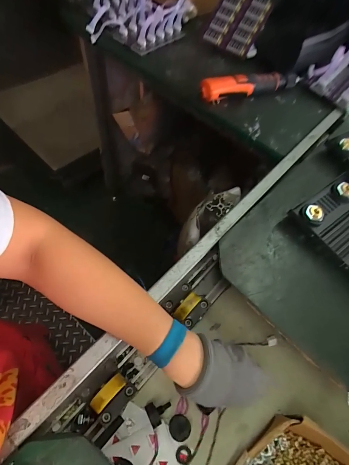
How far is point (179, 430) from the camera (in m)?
0.354
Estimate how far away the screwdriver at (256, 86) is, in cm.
60.8
